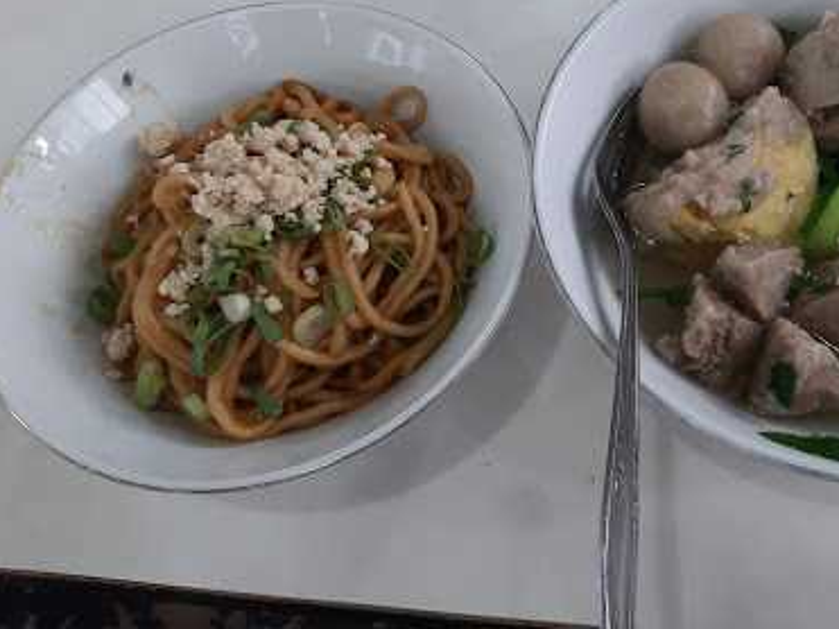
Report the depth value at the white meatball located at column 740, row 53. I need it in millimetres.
I'd estimate 443mm.
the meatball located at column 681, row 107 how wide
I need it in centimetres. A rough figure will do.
3cm
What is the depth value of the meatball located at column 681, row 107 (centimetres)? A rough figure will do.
43cm.
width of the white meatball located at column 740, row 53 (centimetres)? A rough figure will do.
Around 3cm across.
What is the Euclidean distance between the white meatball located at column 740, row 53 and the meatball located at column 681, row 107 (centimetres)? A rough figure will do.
Roughly 3cm in a straight line.
